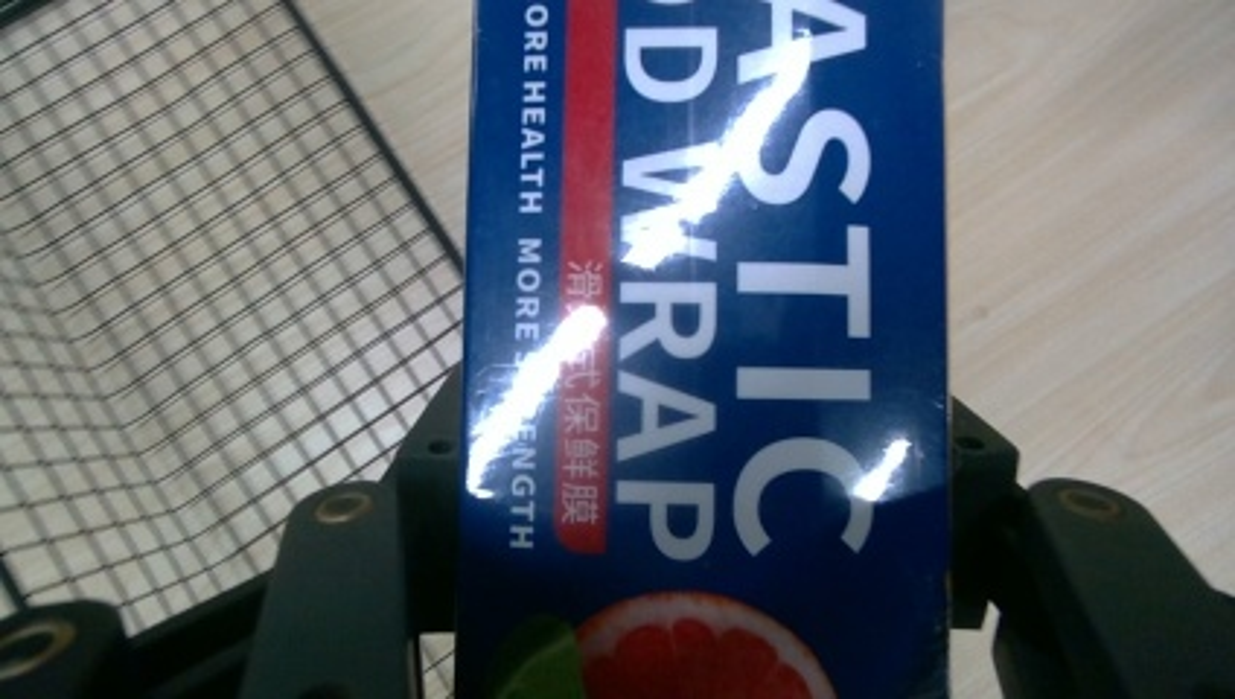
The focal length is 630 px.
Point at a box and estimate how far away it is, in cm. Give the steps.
Location: (706, 330)
Endpoints: (467, 349), (945, 349)
Span in the image = 945 - 467 = 478 px
Actual span ≈ 4.7 cm
Distance = focal length * actual span / span in the image = 630 * 4.7 / 478 = 6.2 cm
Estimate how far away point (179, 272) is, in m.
0.246
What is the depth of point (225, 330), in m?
0.244
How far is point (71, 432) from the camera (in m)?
0.238
